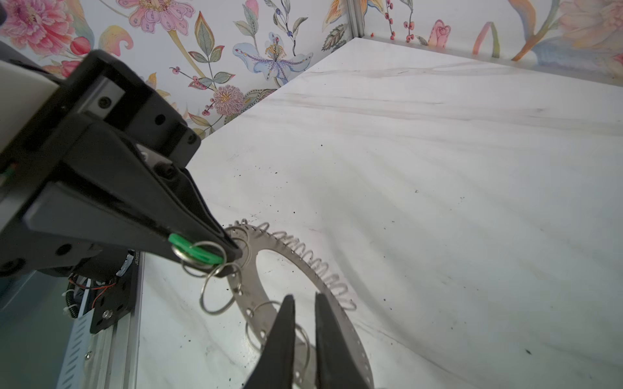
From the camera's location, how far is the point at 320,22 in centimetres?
64.7

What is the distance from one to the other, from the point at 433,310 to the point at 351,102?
0.378 meters

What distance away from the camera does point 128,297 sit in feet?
1.137

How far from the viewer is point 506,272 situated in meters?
0.208

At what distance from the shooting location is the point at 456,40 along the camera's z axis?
1.519 ft

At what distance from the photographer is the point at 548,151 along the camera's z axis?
0.856 feet

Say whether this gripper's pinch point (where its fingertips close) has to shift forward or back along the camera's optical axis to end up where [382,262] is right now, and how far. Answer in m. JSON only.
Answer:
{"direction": "forward", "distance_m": 0.159}

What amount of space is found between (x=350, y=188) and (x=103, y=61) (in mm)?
291

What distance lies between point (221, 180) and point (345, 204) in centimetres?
27.8

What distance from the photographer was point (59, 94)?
98mm

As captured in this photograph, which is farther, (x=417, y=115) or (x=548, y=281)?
(x=417, y=115)

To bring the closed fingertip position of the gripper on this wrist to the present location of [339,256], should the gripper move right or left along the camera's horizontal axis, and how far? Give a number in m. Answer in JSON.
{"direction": "right", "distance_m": 0.046}

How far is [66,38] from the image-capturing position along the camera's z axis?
444 mm

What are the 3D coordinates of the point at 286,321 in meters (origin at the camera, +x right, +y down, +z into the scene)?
(-0.006, 0.045, 0.076)

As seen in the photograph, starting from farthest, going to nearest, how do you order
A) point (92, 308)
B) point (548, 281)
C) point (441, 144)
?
point (92, 308)
point (441, 144)
point (548, 281)

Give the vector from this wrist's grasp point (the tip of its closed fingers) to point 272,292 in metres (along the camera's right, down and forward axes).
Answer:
(-0.038, 0.080, 0.184)

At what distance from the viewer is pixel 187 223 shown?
0.099 m

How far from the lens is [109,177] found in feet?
0.303

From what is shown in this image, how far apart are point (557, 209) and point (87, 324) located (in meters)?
0.652

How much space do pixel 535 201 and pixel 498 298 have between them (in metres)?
0.114

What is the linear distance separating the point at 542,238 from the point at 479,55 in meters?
0.389

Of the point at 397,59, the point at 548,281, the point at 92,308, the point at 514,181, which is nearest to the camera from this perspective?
the point at 548,281

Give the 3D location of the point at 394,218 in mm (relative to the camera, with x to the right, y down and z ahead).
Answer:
(117, 42, 279)

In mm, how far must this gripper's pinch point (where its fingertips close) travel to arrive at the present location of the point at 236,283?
37

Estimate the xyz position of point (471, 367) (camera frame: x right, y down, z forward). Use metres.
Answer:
(0.139, 0.142, 0.180)

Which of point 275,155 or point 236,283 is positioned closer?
point 236,283

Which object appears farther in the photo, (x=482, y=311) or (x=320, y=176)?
(x=320, y=176)
